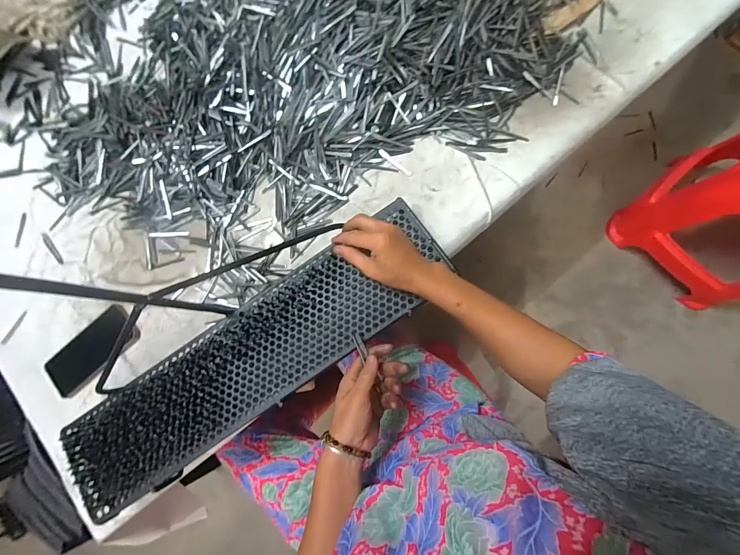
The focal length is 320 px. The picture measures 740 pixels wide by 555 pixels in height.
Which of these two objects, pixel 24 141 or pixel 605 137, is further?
pixel 605 137

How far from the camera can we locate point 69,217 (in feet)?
1.97

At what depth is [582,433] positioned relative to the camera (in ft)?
0.86

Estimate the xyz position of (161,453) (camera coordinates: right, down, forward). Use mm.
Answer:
(-283, 238, 437)

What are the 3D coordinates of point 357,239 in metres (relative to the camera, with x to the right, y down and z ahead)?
(-0.017, -0.049, 0.414)

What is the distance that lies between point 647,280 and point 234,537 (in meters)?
1.58

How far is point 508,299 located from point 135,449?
1.09 meters

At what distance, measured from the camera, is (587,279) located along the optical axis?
1068mm

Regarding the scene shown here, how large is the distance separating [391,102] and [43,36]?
2.474 feet

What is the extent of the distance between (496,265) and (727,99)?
0.94 meters

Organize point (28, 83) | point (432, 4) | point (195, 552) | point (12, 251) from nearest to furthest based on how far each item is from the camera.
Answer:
point (432, 4) → point (12, 251) → point (28, 83) → point (195, 552)

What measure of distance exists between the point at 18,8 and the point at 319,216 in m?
0.78

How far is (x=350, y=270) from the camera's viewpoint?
1.521ft

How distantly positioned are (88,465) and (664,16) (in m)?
1.12

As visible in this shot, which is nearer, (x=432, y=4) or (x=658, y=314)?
(x=432, y=4)

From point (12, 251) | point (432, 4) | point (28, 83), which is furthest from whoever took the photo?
point (28, 83)

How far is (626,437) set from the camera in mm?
239

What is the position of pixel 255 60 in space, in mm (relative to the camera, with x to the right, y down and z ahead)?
(-193, -367, 546)

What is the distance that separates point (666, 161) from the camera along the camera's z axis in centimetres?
111.7

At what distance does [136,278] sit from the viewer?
0.56 metres

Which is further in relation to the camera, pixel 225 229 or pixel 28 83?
pixel 28 83

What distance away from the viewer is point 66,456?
44.9cm

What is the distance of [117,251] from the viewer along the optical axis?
581 millimetres
